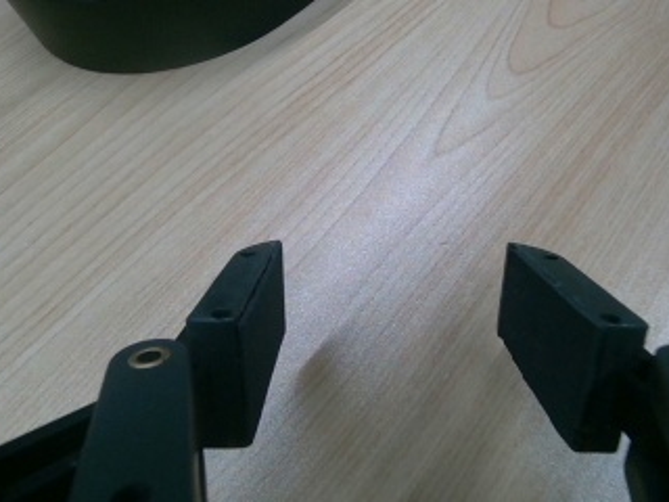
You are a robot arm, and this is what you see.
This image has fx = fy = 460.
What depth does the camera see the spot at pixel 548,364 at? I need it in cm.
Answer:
Roughly 7.8 cm.
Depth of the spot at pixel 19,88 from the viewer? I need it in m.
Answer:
Roughly 0.196 m.
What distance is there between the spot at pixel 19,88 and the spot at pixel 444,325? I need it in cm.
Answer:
Roughly 20.0 cm.
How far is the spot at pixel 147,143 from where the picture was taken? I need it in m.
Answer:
Roughly 0.168 m.
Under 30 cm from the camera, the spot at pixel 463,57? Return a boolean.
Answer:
True
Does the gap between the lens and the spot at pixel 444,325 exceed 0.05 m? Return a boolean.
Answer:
True
